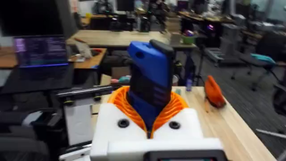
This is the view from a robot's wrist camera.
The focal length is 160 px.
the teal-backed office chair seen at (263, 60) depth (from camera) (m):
2.162
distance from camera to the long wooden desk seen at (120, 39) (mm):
2376
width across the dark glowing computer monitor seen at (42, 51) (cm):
19.3
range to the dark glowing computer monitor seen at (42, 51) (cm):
107.9
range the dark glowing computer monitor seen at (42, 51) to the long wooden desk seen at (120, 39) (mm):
1389
